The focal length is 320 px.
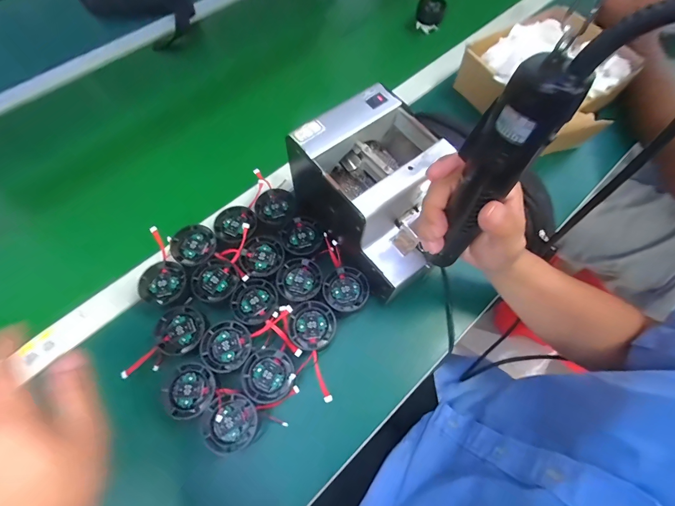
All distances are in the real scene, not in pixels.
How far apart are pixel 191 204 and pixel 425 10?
1.545 m

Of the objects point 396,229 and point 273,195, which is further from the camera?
point 273,195

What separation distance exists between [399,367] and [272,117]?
1.781m

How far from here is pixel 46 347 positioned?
0.379m

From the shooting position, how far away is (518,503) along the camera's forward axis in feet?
0.804

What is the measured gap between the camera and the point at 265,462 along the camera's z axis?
369 mm

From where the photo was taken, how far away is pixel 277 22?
1.403 m

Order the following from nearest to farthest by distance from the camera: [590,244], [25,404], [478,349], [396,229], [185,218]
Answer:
[25,404], [396,229], [590,244], [478,349], [185,218]

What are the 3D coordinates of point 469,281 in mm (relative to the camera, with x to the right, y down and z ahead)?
(169, 37, 416)

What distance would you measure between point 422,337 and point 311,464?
205mm

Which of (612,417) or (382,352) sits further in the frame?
(382,352)

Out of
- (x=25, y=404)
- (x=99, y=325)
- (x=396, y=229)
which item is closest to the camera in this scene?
(x=25, y=404)

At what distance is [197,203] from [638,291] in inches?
71.86

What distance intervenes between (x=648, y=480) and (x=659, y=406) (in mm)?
57

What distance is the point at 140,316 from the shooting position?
1.287 feet

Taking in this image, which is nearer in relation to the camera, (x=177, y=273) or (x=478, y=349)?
(x=177, y=273)

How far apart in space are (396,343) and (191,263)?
0.279m

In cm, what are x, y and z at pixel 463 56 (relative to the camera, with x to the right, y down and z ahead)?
(19.8, -30.7, 50.9)

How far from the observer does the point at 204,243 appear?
1.299ft

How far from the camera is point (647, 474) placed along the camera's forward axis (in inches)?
7.61

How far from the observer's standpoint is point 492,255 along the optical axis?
278 millimetres

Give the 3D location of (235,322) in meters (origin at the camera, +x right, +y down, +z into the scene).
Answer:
(-0.112, 0.077, 0.357)

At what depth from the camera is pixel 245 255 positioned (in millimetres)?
390
